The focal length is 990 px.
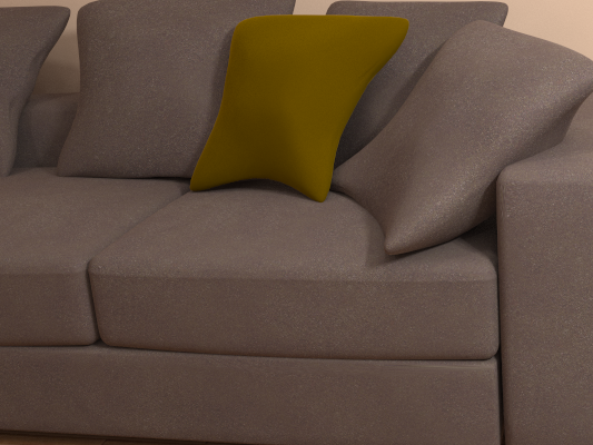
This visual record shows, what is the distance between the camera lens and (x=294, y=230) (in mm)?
2490

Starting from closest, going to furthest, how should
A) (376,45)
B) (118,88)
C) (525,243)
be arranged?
(525,243), (376,45), (118,88)

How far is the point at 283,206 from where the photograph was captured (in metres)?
2.67

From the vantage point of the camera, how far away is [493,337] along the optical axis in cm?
224

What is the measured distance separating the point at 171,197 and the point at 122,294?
23.7 inches

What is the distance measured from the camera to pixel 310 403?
2428 millimetres

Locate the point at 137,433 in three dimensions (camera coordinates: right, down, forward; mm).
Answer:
(-413, 550, 2612)

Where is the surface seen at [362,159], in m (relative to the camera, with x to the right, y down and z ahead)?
(0.18, -0.17, 2.64)

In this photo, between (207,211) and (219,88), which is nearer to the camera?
(207,211)

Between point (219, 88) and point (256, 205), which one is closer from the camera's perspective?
point (256, 205)

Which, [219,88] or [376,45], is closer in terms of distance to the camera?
[376,45]

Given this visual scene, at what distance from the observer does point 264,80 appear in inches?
109

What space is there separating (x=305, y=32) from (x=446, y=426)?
3.89ft

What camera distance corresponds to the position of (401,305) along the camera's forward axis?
2266mm

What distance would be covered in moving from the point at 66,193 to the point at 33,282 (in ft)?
1.81

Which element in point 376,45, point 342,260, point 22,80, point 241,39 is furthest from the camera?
point 22,80

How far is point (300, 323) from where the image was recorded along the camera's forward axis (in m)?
2.36

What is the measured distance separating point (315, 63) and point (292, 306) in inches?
28.7

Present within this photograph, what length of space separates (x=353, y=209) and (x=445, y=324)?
1.53ft

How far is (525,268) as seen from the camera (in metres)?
2.16

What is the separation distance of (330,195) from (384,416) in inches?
25.6

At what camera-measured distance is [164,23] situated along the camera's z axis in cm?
318

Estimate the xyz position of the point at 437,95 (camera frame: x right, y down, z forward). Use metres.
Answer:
(0.35, -0.31, 2.39)
